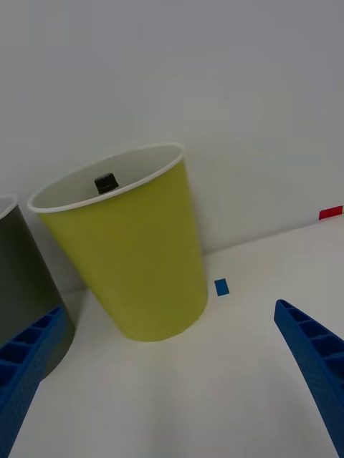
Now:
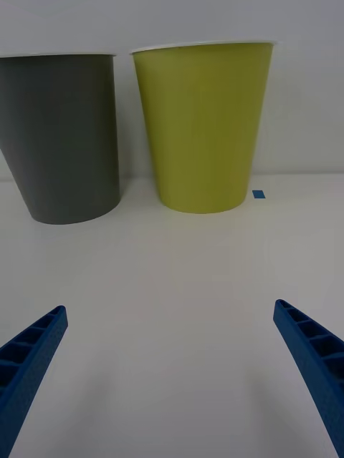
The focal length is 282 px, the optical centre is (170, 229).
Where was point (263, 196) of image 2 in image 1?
[226, 289]
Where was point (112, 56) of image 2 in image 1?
[12, 208]
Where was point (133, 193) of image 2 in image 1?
[89, 317]
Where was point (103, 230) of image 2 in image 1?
[54, 400]
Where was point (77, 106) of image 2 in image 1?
out of view
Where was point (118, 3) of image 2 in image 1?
[12, 136]
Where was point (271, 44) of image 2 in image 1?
[181, 161]
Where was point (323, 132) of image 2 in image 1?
[273, 194]
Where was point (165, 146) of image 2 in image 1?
[97, 288]
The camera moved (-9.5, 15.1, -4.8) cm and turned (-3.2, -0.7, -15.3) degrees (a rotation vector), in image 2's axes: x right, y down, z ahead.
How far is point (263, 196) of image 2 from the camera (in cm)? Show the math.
In image 1: (226, 289)
Lens distortion: small
Corrected for the turn = (226, 289) rotated by (3.2, 0.7, 15.3) degrees = (213, 286)
Parallax in y = 286 - 196 = 90 px
Pixels from centre = 286 - 229 = 57 px
Depth = (focal length * move down - pixels from centre * move ahead) / parallax = (282 * 15.1 - 57 * (-4.8)) / 90 = (4258.2 - (-273.6)) / 90 = 4531.8 / 90 = 50.4 cm
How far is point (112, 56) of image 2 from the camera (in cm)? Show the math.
In image 1: (12, 208)
Lens distortion: small
Corrected for the turn = (12, 208) rotated by (3.2, 0.7, 15.3) degrees = (28, 152)
Parallax in y = 152 - 56 = 96 px
Pixels from centre = 152 - 229 = -77 px
Depth = (focal length * move down - pixels from centre * move ahead) / parallax = (282 * 15.1 - (-77) * (-4.8)) / 96 = (4258.2 - 369.6) / 96 = 3888.6 / 96 = 40.5 cm
